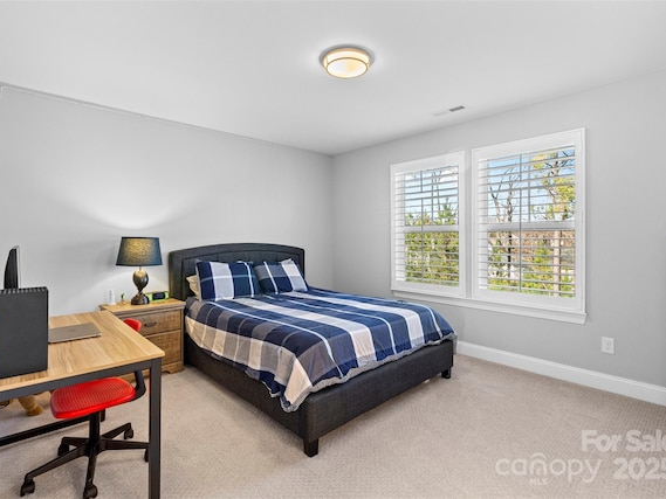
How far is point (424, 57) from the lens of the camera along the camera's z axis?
2480 mm

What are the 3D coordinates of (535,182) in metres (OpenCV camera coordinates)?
(1.85, -0.61, 3.35)

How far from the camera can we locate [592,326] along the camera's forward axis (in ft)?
10.0

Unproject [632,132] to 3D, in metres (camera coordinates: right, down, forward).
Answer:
(2.31, -0.90, 2.84)

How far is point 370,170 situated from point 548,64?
242 cm

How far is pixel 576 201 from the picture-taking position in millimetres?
3106

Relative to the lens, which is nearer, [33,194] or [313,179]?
[33,194]

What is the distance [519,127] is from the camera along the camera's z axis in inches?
135

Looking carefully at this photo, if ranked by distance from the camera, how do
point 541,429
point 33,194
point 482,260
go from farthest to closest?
point 482,260 → point 33,194 → point 541,429

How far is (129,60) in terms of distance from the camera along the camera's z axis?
245 centimetres

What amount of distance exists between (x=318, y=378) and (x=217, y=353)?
3.77 ft

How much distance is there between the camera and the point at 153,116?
11.7ft

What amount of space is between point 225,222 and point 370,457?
2.99 metres

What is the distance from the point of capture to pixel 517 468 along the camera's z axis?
2.00m

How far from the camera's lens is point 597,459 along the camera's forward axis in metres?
2.08

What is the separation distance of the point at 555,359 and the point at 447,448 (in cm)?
170

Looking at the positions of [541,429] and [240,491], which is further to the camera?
[541,429]

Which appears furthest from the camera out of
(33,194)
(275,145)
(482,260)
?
(275,145)

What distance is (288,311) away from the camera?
3022mm

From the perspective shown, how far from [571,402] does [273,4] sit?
11.0 feet

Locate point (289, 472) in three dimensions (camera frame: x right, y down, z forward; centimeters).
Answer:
(-23, 120, 196)

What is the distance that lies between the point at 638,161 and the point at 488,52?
1511mm

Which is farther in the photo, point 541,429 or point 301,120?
point 301,120
